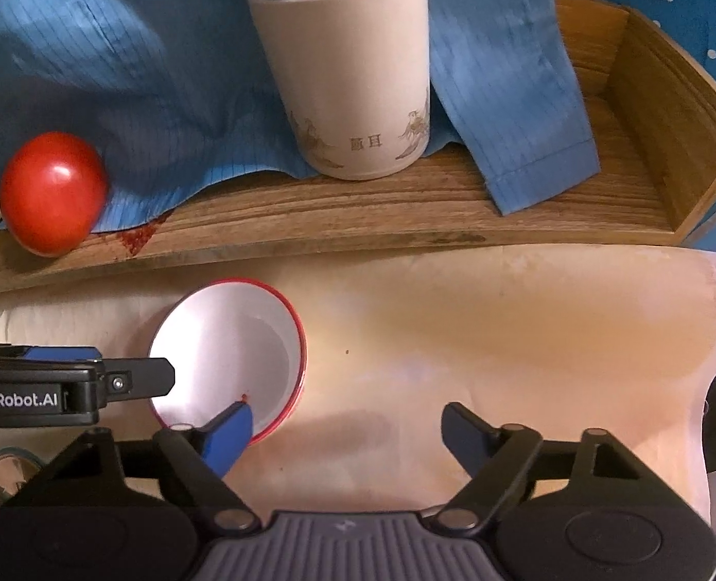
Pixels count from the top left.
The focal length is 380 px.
**Estimate, in the real 3D scene, the distance from the spot at (47, 231) to the spot at (415, 281).
A) 326 millimetres B) 195 millimetres C) 543 millimetres D) 117 millimetres**
B

**Depth to the spot at (627, 191), please.
A) 234 millimetres B) 100 millimetres C) 153 millimetres D) 65 millimetres**
C

**i need the depth for the spot at (364, 165)
A) 352 millimetres B) 73 millimetres C) 773 millimetres D) 160 millimetres**
D

**Any idea how far the spot at (503, 82) is from the spot at (621, 438)?
A) 51 millimetres B) 193 millimetres C) 99 millimetres D) 376 millimetres**
B

**How far back from the lens is the spot at (47, 231)?
A) 100 millimetres B) 230 millimetres C) 66 millimetres D) 151 millimetres**
D

**What's the camera's distance to the spot at (503, 82)?
A) 291 millimetres B) 153 millimetres**
B

**Let me check the distance from the spot at (627, 191) to the spot at (364, 165).
A) 263 millimetres B) 187 millimetres C) 133 millimetres D) 370 millimetres**
C

